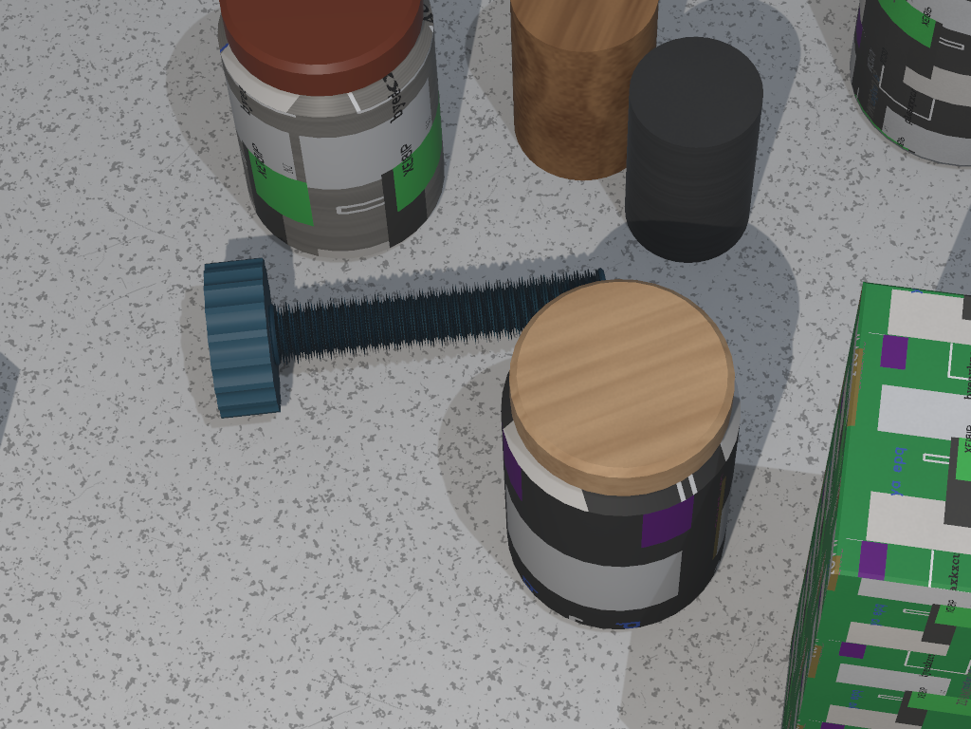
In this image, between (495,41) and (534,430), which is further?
(495,41)

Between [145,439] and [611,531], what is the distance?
174mm

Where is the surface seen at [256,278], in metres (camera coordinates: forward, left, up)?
(0.775, 0.069, 0.026)

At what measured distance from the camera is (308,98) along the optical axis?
2.465ft

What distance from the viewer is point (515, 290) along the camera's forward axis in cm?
78.6

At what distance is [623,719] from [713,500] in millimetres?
82

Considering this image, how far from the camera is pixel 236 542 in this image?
78.4cm

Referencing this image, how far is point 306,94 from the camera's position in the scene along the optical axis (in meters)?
0.75

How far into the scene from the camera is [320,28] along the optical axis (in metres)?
0.74

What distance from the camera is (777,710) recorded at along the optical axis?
75.3cm

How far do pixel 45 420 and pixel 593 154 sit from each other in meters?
0.19

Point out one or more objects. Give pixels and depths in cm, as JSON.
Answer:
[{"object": "cylinder", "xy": [577, 81], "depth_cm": 79.2}, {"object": "bolt", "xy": [273, 335], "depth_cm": 78.1}]

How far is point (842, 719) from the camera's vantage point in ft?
2.02

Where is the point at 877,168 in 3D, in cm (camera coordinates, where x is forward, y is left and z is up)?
(84.1, -12.8, 6.4)

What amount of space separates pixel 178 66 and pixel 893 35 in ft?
0.79

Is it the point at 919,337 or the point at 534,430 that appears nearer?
the point at 919,337

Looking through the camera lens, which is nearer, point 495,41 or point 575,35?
point 575,35

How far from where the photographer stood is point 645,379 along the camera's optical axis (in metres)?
0.69
